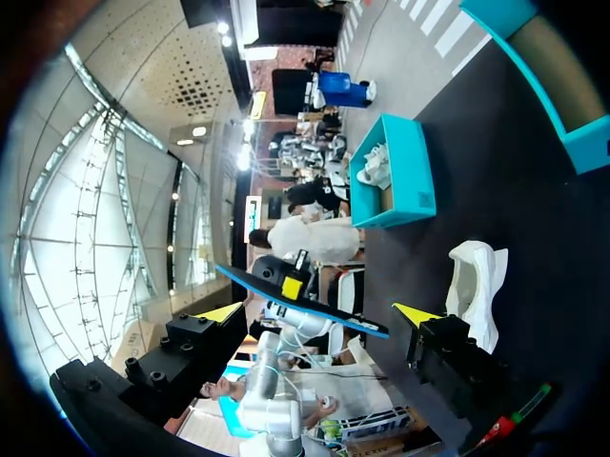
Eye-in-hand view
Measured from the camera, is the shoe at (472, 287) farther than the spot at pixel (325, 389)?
No

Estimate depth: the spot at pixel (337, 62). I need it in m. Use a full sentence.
As far as I can tell, the spot at pixel (337, 62) is 4.40 m from the camera.

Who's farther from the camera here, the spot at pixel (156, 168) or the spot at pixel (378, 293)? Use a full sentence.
Looking at the spot at pixel (156, 168) and the spot at pixel (378, 293), the one further back is the spot at pixel (156, 168).

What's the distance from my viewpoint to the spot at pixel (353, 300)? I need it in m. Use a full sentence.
The camera's distance to the spot at pixel (353, 300) comes out to 1.61 m.

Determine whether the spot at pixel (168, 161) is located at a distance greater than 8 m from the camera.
No

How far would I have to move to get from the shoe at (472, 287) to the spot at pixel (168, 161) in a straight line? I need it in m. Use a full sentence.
The distance from the shoe at (472, 287) to the spot at pixel (168, 161) is 6.84 m.

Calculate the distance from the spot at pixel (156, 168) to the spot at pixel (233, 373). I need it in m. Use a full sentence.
The straight-line distance between the spot at pixel (156, 168) and the spot at pixel (233, 373) is 5.64 m.

